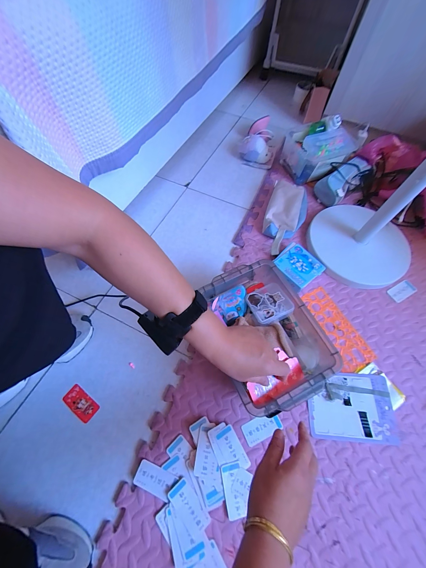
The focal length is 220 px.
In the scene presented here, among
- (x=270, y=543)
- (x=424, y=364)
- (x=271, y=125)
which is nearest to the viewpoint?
(x=270, y=543)

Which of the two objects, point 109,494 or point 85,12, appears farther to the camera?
point 109,494

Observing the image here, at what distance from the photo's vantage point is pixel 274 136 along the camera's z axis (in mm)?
945

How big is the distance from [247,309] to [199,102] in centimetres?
74.4

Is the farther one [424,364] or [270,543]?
[424,364]

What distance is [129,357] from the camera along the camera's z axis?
528 mm

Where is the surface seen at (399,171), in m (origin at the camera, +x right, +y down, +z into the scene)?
(0.620, -0.374, 0.742)

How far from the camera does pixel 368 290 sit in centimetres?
61.2

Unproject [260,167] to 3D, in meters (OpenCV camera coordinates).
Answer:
(0.179, -0.441, 0.852)

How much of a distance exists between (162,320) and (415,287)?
0.717 m

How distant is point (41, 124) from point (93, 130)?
103 millimetres

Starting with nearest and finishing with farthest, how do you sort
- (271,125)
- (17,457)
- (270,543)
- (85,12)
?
(270,543) < (85,12) < (17,457) < (271,125)

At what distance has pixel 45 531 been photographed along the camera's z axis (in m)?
0.367

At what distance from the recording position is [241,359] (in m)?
0.315

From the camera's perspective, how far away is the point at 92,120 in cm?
43.0

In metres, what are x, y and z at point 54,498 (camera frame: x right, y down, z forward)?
(-0.291, 0.394, 0.411)

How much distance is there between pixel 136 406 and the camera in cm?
48.4

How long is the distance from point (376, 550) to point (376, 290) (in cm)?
52.6

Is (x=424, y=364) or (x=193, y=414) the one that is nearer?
(x=193, y=414)

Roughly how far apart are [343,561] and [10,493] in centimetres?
60.5

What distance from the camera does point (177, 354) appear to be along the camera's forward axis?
1.749 feet

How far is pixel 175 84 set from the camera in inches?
23.60

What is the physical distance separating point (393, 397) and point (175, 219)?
0.731 metres
